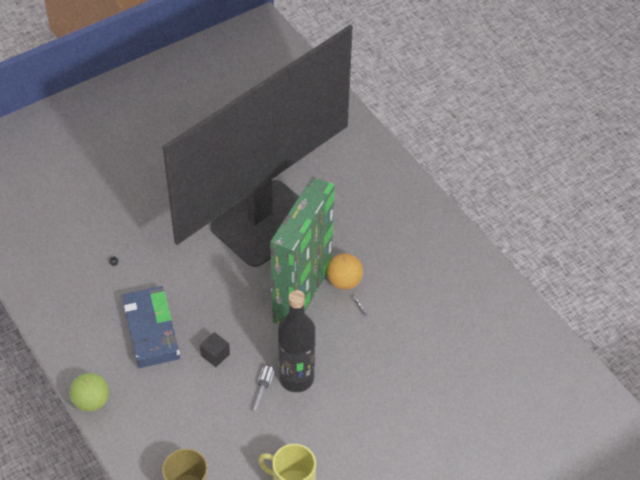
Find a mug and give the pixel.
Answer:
[291, 463]

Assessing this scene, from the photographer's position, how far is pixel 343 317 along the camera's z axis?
2.793 meters

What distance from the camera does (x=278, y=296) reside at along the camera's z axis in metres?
2.691

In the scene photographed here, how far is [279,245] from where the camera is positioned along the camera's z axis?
2.545 m

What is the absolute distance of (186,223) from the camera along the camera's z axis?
2.693 meters

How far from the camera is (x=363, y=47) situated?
169.47 inches

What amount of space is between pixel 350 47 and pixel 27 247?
2.853 ft

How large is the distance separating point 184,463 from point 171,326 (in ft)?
1.099

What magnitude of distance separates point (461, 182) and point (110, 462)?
1.748 metres

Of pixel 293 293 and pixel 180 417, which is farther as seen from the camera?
pixel 180 417

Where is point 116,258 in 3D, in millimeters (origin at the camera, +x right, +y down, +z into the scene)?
(-462, 42, 2868)

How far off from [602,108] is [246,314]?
1840 millimetres

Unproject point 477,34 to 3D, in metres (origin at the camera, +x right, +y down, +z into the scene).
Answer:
(0.542, -0.708, 4.352)

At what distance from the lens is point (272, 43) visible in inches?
130.41

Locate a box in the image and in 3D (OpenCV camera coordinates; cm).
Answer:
(150, 327), at (-36.6, 18.9, 272.7)

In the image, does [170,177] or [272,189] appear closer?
[170,177]

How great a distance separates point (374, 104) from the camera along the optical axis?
4144mm

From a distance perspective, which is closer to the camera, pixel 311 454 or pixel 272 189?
pixel 311 454

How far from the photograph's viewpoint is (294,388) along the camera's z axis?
8.733 ft
